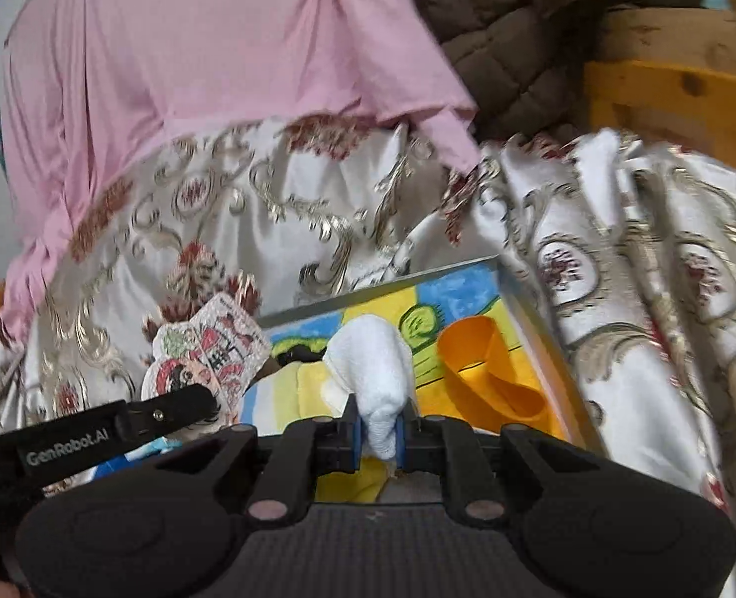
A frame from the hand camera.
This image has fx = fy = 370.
- Of the two, the spot at [259, 91] and the spot at [295, 241], which one is farther back? Use a full sentence.
- From the camera's viewpoint, the farther of the spot at [259, 91] and the spot at [295, 241] is the spot at [259, 91].
- So which is further, the spot at [685, 328] or the spot at [176, 225]? Use a full sentence.
- Between the spot at [685, 328] and the spot at [176, 225], the one lying at greater depth is the spot at [176, 225].
- depth of the spot at [460, 248]
Use a full sentence.
- The camera sees the spot at [460, 248] at a depth of 0.37 m.
